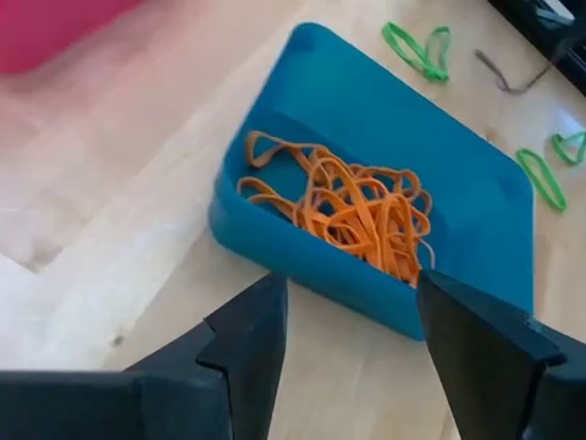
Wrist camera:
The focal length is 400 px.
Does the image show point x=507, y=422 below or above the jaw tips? Point x=507, y=422 appears below the jaw tips in the image.
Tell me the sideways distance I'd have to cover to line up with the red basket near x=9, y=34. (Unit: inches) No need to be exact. Should be 6 in left.
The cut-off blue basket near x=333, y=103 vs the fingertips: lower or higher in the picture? In the picture, the cut-off blue basket near x=333, y=103 appears higher than the fingertips.
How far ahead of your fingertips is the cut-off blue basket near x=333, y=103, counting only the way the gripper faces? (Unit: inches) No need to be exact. 7 in.
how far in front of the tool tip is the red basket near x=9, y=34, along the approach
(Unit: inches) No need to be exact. About 4 in.
